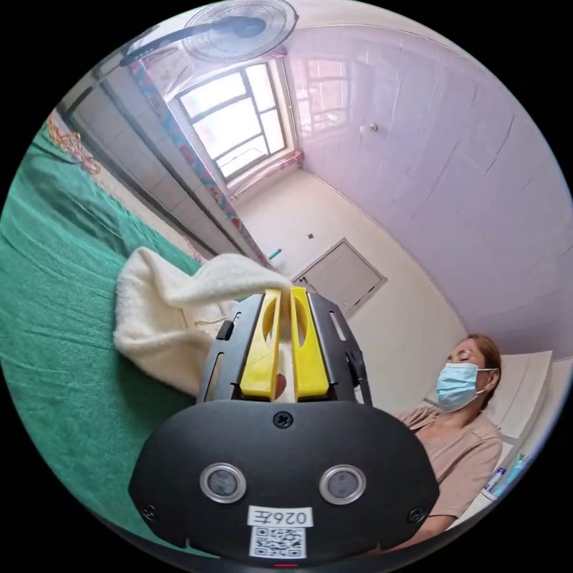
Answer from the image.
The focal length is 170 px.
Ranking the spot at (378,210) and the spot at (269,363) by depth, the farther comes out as the spot at (378,210).
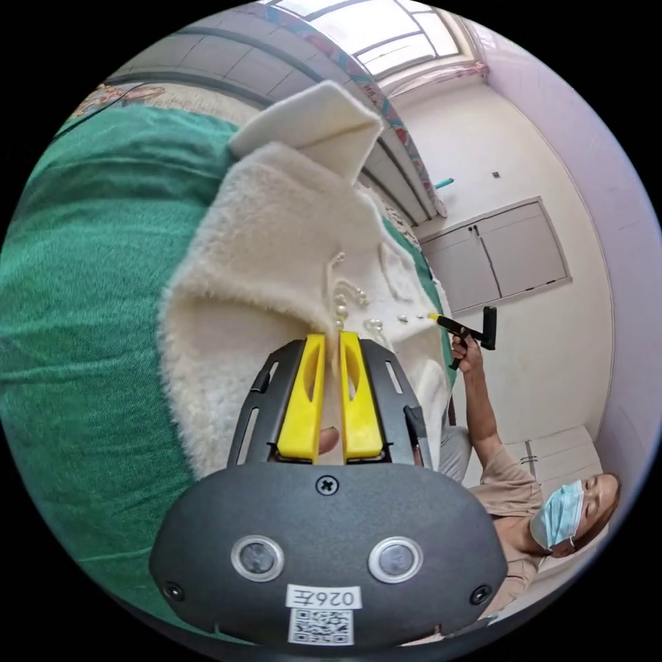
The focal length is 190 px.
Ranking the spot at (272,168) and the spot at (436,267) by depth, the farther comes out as the spot at (436,267).
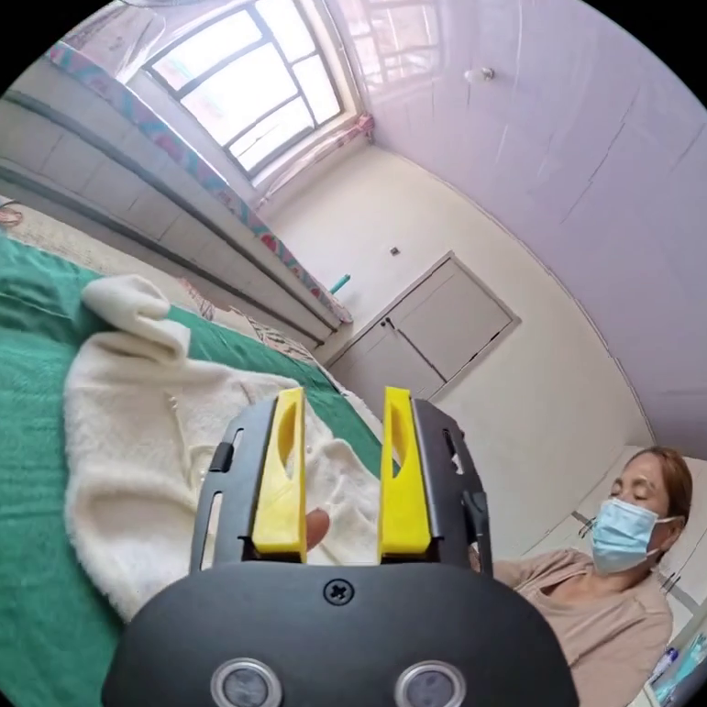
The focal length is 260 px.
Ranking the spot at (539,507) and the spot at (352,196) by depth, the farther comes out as the spot at (352,196).
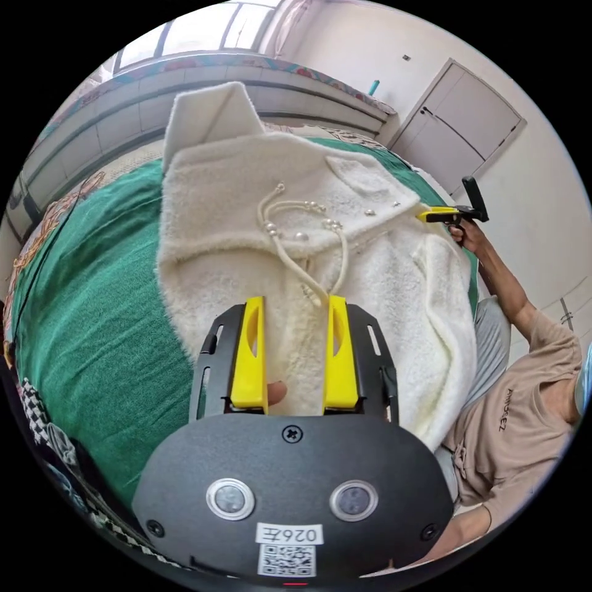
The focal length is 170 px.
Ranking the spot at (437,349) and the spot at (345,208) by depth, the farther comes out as the spot at (345,208).
